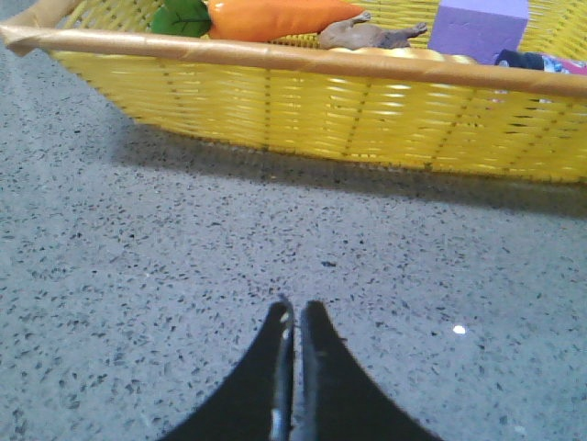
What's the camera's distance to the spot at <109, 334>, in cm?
15.8 centimetres.
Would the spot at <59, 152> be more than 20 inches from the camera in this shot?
no
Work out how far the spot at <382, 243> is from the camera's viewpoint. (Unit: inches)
Its depth is about 8.2 inches.
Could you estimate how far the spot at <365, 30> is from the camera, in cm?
Roughly 35.3 centimetres from the viewpoint.
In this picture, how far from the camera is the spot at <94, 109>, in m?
Somewhere near 0.279 metres.
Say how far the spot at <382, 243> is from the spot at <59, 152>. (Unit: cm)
They're about 17.4 centimetres apart.
